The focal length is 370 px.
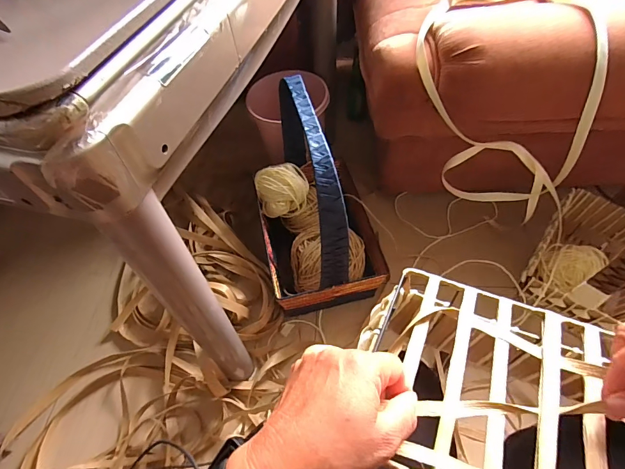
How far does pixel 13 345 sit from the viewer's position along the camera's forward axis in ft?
3.464

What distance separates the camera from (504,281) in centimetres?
92.6

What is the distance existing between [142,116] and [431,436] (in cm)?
35.4

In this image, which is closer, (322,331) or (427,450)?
(427,450)

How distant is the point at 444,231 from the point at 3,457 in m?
1.218

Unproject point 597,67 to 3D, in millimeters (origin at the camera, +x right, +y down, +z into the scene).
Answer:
(535, -314, 700)

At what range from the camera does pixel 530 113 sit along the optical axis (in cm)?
75.7

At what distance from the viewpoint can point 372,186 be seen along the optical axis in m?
1.249

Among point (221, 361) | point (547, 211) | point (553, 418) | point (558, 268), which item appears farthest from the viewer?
point (547, 211)

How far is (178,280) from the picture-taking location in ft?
1.641

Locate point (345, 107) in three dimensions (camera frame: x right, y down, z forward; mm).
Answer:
(124, -479, 1399)

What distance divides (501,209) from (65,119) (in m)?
1.155

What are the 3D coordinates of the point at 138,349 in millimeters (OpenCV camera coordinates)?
(-426, 283, 915)

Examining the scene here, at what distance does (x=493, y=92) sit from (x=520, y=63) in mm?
66

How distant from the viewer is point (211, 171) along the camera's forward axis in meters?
1.305

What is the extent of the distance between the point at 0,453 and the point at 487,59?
4.220ft

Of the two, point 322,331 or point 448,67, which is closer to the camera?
point 448,67

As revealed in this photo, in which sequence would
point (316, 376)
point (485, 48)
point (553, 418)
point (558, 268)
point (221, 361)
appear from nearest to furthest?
1. point (316, 376)
2. point (553, 418)
3. point (485, 48)
4. point (221, 361)
5. point (558, 268)

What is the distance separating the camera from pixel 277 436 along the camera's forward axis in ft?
0.729

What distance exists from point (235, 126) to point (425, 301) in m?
1.080

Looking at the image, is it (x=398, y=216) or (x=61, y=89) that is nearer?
(x=61, y=89)

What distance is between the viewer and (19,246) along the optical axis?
1.134m

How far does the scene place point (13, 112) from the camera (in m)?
0.257
